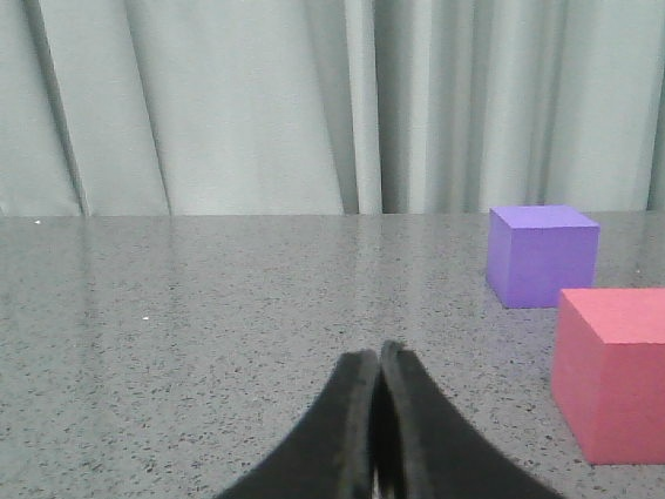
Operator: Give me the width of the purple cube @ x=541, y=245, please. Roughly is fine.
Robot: 3 in
